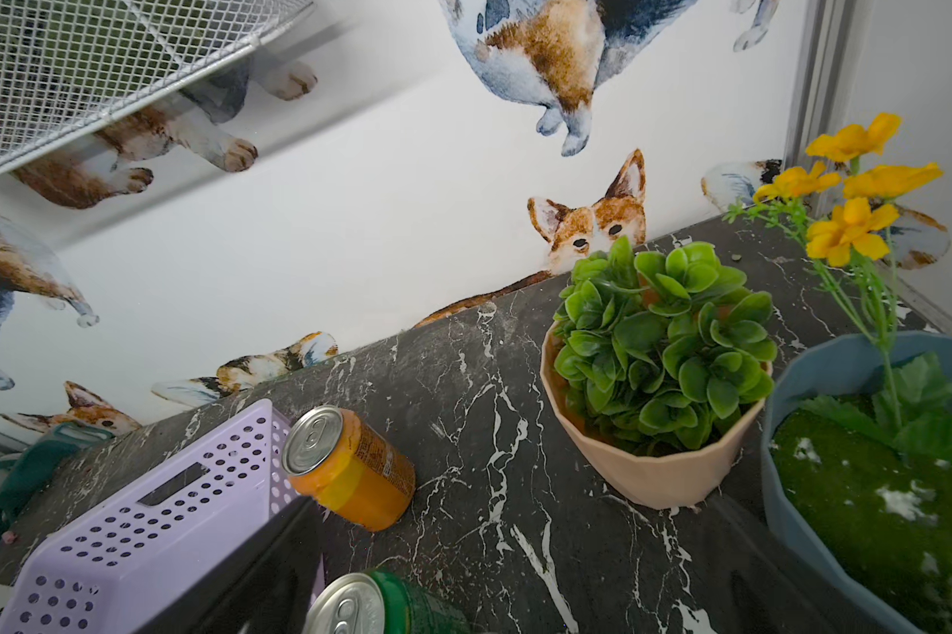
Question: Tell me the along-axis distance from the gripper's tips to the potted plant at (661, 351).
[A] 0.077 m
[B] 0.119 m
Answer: [B] 0.119 m

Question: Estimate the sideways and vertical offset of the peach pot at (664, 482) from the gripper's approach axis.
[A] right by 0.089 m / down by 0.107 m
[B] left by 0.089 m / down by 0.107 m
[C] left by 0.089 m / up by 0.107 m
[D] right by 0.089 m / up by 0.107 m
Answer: [A] right by 0.089 m / down by 0.107 m

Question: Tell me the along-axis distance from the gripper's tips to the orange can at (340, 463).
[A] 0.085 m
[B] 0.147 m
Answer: [B] 0.147 m

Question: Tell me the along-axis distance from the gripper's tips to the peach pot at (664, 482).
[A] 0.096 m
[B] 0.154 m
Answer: [A] 0.096 m

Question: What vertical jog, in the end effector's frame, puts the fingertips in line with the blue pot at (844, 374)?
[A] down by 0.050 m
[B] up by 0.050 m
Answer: [A] down by 0.050 m

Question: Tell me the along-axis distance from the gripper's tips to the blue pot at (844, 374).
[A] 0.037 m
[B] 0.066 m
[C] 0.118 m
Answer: [C] 0.118 m

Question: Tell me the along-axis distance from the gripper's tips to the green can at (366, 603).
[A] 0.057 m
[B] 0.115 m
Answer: [A] 0.057 m

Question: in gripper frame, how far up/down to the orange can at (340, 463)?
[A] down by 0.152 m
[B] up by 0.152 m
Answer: [A] down by 0.152 m

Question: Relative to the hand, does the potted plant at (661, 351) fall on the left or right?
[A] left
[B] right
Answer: [B] right

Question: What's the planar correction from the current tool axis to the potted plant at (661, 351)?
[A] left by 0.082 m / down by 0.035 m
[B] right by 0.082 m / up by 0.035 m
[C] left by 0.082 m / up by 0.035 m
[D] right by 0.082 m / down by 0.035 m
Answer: [D] right by 0.082 m / down by 0.035 m

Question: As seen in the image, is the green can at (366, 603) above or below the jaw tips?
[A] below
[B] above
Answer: [A] below

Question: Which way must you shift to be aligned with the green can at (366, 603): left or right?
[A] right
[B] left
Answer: [B] left

